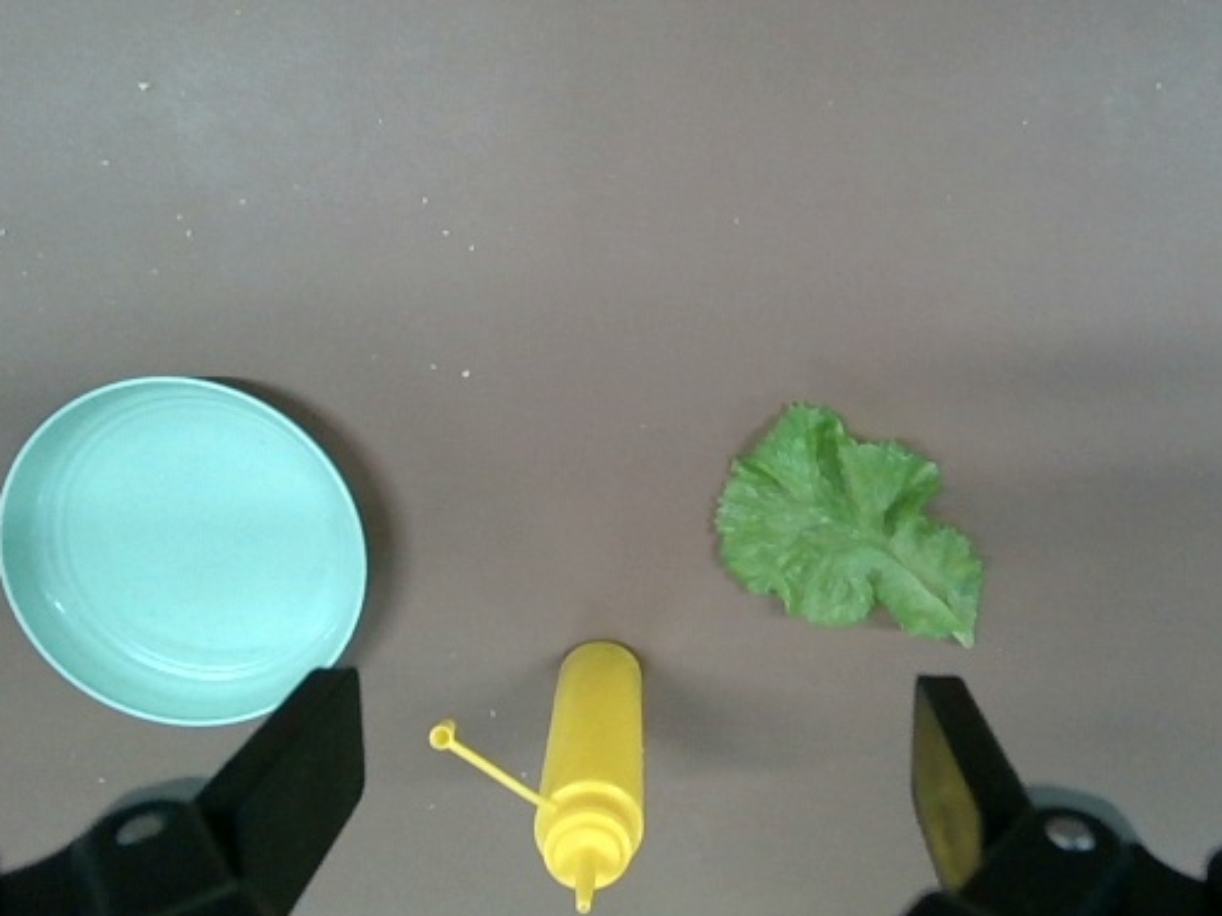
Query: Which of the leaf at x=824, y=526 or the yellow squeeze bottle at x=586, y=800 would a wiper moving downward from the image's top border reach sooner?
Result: the leaf
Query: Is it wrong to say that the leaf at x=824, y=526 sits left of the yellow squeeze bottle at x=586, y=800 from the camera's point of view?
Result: yes
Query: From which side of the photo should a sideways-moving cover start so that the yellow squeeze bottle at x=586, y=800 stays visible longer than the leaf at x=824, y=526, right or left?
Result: right
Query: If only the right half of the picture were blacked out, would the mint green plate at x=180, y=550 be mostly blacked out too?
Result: no
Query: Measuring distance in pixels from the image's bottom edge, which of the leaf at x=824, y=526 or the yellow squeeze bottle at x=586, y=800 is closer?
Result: the yellow squeeze bottle
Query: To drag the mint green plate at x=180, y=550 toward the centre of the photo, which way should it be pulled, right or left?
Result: right
